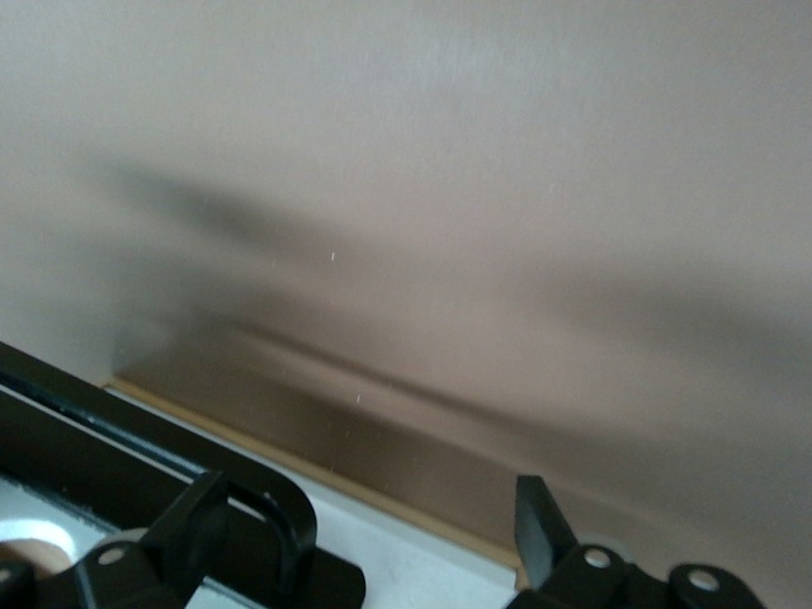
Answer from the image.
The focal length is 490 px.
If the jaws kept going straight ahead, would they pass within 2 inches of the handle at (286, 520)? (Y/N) Y
